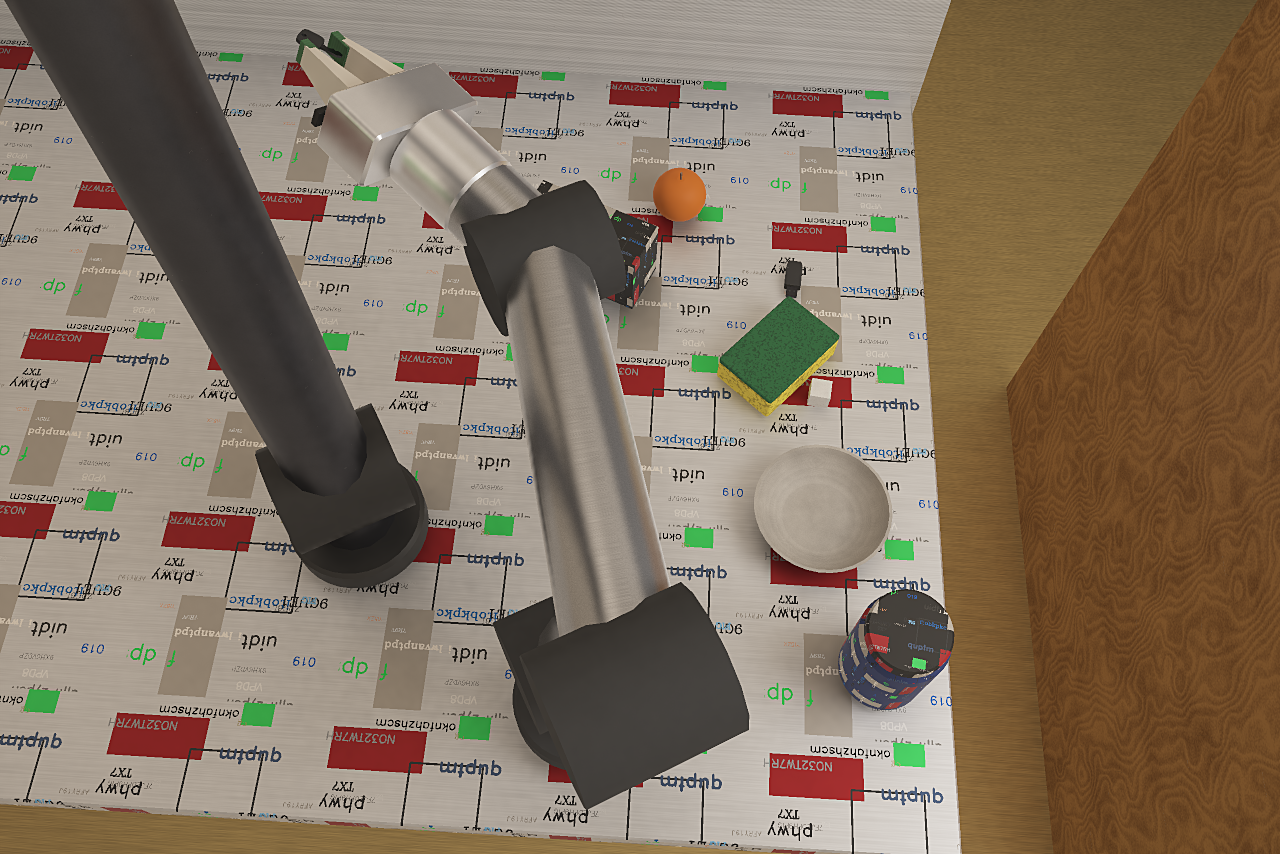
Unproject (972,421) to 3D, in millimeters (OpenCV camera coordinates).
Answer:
(600, -10, 2044)

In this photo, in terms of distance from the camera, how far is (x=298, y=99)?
4.503 ft

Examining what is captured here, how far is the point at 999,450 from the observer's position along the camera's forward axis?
2.019 metres

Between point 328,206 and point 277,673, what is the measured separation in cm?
54.2

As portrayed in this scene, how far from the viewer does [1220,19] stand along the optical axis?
2509mm

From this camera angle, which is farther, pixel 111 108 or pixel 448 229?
pixel 448 229

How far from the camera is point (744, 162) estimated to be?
134.4 centimetres

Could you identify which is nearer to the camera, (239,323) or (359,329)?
(239,323)

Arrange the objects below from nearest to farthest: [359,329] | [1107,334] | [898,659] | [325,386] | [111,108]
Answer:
1. [111,108]
2. [325,386]
3. [898,659]
4. [359,329]
5. [1107,334]

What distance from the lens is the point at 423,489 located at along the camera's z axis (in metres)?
1.146

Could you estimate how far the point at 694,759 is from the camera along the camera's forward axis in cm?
103.3

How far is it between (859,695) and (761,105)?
2.390ft

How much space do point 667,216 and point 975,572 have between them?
0.962 meters

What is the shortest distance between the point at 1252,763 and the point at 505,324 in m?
0.917

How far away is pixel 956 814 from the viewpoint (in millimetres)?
1016

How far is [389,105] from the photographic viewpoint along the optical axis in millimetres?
887

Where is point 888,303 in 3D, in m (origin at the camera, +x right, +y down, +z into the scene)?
(0.276, -0.137, 1.259)
